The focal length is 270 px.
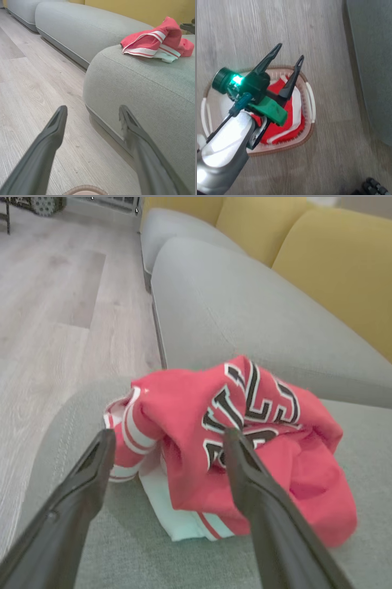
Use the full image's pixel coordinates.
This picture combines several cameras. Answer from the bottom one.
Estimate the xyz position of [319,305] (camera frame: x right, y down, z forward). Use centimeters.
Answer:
(41.5, -29.7, 97.5)

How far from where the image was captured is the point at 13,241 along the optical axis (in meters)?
1.633

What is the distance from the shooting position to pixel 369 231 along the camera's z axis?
1006 mm

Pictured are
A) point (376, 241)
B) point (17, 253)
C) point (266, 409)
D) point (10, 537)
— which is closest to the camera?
point (266, 409)

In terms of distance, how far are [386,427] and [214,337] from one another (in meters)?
0.340

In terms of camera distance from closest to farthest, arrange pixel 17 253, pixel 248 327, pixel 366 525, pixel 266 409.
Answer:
pixel 266 409, pixel 366 525, pixel 248 327, pixel 17 253

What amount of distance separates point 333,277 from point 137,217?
2.843 m

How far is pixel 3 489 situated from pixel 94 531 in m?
0.461

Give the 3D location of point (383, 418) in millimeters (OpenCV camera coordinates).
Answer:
(293, 39, 457)

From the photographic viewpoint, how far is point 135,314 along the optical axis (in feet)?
4.406

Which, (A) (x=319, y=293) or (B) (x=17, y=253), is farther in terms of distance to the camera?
(B) (x=17, y=253)

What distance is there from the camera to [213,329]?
0.630 meters

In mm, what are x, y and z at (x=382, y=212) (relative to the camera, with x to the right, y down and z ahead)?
(849, -827, 1302)

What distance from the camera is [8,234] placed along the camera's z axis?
1.689 m

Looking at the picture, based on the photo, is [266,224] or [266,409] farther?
[266,224]

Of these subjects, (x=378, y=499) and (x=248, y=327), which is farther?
(x=248, y=327)

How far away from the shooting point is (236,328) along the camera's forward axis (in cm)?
61.8

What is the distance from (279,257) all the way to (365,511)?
1.525m

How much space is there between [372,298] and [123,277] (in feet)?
4.447

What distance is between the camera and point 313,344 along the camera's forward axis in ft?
2.175

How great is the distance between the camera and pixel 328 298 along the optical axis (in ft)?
3.665

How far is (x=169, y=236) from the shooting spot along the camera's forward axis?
1.431 meters

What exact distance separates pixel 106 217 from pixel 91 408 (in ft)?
11.540
